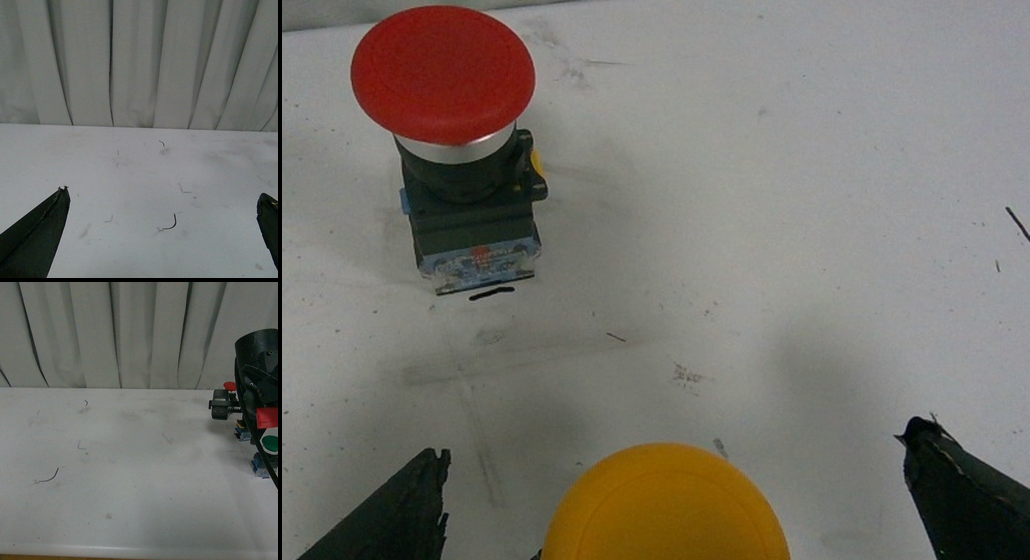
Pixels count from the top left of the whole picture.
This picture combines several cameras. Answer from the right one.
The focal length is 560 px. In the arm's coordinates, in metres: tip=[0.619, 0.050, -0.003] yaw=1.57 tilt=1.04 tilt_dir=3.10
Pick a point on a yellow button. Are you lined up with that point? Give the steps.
Yellow button: pixel (663, 551)
Going straight down, the gripper lands at: (650, 449)
Offset right in the image ~ 0.000 m
Offset up in the image ~ -0.019 m
Image right, in the arm's axes = (cos(yaw), sin(yaw)) = (cos(1.57), sin(1.57)) = (0.001, 1.000)
Image up, in the arm's axes = (-sin(yaw), cos(yaw)) = (-1.000, 0.001)
Move = offset right * image right + offset up * image up = 0.000 * (0.001, 1.000) + (-0.019) * (-1.000, 0.001) = (0.019, 0.000) m
Goal = tip + move = (0.619, 0.050) + (0.019, 0.000) = (0.638, 0.050) m
Distance to move = sqrt(0.019**2 + 0.000**2) = 0.019 m
Lined up (within 0.02 m)? 0.019 < 0.02, so yes
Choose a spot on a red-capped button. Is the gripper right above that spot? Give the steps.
Red-capped button: pixel (443, 70)
Going straight down, the gripper lands at: (650, 449)
Offset right in the image ~ -0.047 m
Offset up in the image ~ 0.080 m
Image right, in the arm's axes = (cos(yaw), sin(yaw)) = (cos(1.57), sin(1.57)) = (0.001, 1.000)
Image up, in the arm's axes = (-sin(yaw), cos(yaw)) = (-1.000, 0.001)
Move = offset right * image right + offset up * image up = -0.047 * (0.001, 1.000) + 0.080 * (-1.000, 0.001) = (-0.080, -0.047) m
Goal = tip + move = (0.619, 0.050) + (-0.080, -0.047) = (0.539, 0.003) m
Distance to move = sqrt((-0.080)**2 + (-0.047)**2) = 0.093 m
Lined up (within 0.02 m)? 0.093 >= 0.02, so no
